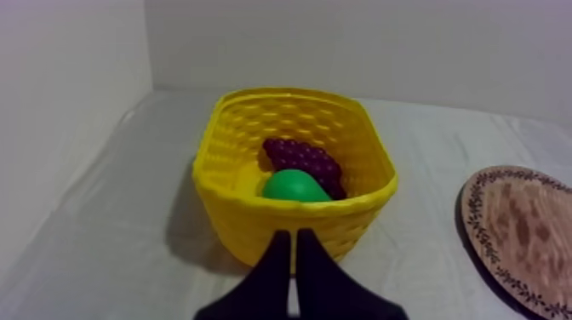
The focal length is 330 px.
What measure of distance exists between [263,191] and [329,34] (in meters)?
0.41

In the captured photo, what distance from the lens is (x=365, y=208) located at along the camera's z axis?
10.65 inches

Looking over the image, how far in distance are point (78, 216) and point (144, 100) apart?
36.6cm

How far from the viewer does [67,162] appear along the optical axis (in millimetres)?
432

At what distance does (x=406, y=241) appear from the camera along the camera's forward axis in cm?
37.7

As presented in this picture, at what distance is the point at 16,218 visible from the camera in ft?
1.04

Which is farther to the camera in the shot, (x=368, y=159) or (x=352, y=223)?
(x=368, y=159)

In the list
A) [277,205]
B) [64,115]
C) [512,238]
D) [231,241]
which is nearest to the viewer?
[277,205]

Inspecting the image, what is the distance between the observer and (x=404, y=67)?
0.65 m

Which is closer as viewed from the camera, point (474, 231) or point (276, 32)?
point (474, 231)

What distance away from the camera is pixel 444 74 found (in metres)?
0.65

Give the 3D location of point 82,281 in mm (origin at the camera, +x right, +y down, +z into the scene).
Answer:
(-233, 135, 306)

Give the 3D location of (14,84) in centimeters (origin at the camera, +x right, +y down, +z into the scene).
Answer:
(-34.2, -9.9, 30.1)

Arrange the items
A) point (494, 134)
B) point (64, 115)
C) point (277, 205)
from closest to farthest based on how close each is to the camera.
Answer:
point (277, 205) → point (64, 115) → point (494, 134)

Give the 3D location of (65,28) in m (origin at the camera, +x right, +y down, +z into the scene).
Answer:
(-0.334, -0.204, 0.386)

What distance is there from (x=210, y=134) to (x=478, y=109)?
0.63 metres

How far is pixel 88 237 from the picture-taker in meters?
0.36

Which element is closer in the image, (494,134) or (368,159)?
(368,159)

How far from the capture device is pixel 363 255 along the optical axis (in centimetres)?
36.0

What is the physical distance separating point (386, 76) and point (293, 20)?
9.04 inches

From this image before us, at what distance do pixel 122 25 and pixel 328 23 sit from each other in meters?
0.41

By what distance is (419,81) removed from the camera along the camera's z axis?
26.14 inches

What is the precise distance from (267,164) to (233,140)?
0.06 meters
